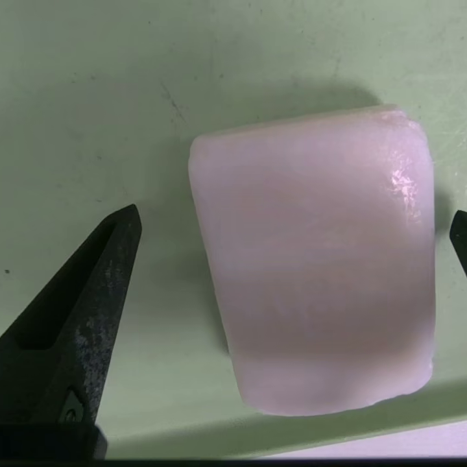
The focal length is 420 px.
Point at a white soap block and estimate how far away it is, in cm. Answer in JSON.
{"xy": [312, 183], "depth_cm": 10.0}
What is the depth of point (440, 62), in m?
0.116
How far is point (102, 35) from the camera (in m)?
0.113
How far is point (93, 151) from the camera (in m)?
0.124
